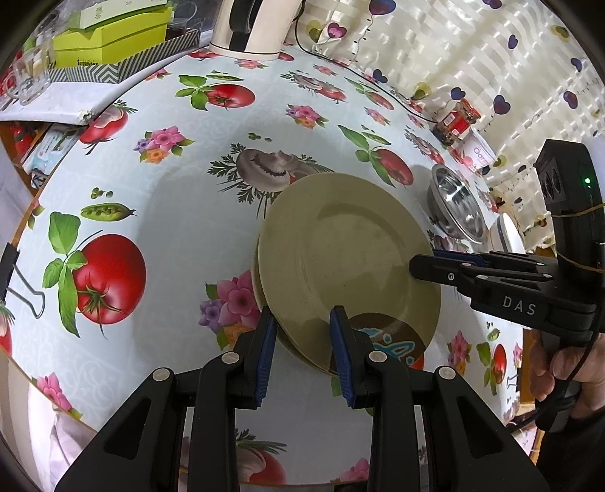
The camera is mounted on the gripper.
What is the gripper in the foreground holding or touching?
Its fingers are at the near edge of the stacked beige plates, but it doesn't clearly have a grip on them.
Who's closer to the camera, the point at (333, 178) or the steel bowl at (453, 204)?
point at (333, 178)
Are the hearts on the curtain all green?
No, the hearts on the curtain are mostly purple and pink.
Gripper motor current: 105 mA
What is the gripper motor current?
The gripper motor current is 105 mA.
What's the straight distance from the steel bowl at (453, 204) over to the flowered tablecloth at (181, 211)? (in cm) A rough figure will do. Digits only.
36
Is the point at (351, 257) or is the point at (205, 134) the farther one from the camera?
point at (205, 134)
Say whether the flowered tablecloth at (181, 211) is located less than 8cm from the camera that shot this.
nope
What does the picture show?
A black gripper reaches toward stacked plates on a table with a fruit, vegetable and flower print cloth, while a hand holds another black gripper device at the right.
